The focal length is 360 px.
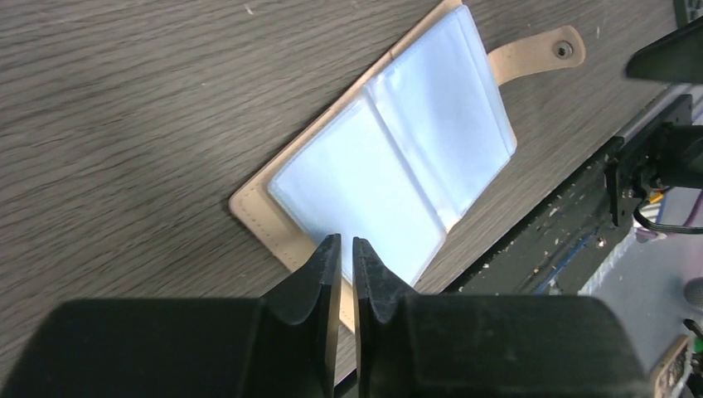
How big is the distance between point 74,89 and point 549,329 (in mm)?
133

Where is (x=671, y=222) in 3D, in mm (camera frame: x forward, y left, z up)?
(461, -416, -29)

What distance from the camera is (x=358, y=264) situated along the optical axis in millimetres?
111

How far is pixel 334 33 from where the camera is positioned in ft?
0.500

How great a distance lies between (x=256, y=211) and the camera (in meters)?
0.141

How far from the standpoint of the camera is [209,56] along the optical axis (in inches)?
4.97

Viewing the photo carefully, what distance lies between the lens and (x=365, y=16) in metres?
0.160

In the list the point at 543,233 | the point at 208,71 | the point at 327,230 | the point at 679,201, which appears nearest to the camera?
the point at 208,71

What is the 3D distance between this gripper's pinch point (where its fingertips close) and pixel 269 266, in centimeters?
3.3

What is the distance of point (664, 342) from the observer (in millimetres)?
527

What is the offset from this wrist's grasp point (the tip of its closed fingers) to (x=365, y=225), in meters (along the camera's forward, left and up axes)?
(0.019, -0.010, 0.007)

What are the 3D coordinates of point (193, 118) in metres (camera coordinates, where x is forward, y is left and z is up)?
(0.126, 0.056, 0.029)

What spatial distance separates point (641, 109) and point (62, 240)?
18.34 inches

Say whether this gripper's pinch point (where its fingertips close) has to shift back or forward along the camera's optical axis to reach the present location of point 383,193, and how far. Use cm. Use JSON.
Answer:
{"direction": "forward", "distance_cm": 2.3}

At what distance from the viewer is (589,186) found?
31.4 cm

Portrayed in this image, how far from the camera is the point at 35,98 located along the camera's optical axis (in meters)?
0.102

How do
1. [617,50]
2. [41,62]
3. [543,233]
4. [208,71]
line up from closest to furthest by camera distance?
[41,62], [208,71], [543,233], [617,50]

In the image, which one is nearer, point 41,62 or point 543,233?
point 41,62

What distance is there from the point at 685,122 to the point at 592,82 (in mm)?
219

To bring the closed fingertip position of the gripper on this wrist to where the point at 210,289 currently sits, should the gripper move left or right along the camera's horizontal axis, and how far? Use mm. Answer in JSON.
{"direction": "left", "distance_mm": 52}

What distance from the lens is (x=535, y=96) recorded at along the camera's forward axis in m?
0.246

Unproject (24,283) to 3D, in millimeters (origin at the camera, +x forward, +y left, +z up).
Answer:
(107, 98, -25)

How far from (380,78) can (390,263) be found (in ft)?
0.293

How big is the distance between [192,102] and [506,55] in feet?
0.574

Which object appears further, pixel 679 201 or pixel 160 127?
pixel 679 201

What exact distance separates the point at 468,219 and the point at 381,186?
81 millimetres

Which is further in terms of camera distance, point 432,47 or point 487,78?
point 487,78
